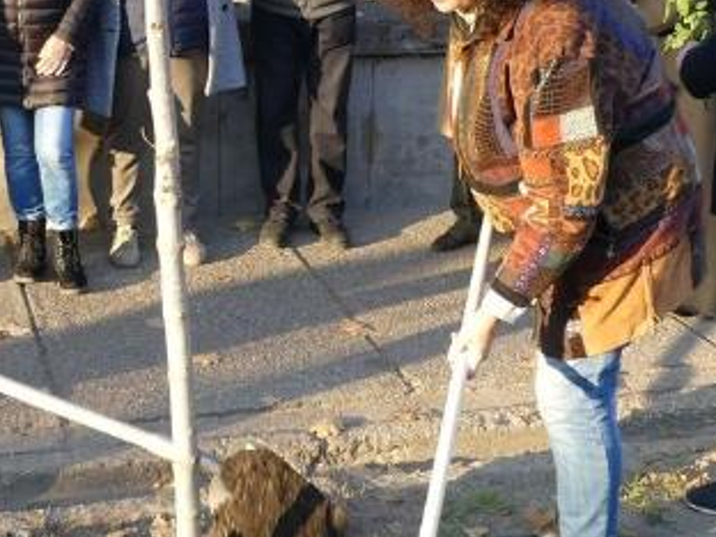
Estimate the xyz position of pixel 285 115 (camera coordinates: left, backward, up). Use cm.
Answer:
(31, -638, 64)

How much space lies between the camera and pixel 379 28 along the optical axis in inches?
270

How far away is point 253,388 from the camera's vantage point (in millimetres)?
5065

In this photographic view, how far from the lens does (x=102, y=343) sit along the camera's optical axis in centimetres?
539

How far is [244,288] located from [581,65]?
10.3 feet

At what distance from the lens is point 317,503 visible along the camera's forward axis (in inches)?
150

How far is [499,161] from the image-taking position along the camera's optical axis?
3.20 m

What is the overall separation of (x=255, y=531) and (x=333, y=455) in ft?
3.11

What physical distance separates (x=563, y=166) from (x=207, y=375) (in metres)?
2.39

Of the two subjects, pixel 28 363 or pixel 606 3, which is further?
pixel 28 363

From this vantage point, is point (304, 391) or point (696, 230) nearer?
point (696, 230)

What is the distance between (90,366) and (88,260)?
110cm

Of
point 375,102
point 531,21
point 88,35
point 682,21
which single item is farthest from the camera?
point 375,102

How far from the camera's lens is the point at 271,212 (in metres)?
6.48

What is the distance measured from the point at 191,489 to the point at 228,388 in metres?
1.59

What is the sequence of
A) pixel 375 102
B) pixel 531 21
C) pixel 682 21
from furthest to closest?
pixel 375 102
pixel 682 21
pixel 531 21

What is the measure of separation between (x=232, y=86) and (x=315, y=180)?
61 centimetres

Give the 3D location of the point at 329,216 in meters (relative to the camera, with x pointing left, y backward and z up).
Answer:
(0.12, -6.45, 0.22)

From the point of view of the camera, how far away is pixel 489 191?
3268 millimetres

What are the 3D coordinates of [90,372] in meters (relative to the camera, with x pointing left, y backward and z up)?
(0.92, -5.14, -0.36)

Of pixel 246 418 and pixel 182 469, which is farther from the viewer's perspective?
pixel 246 418

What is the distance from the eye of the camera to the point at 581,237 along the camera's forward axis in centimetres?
310

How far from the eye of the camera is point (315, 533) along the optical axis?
3775 millimetres
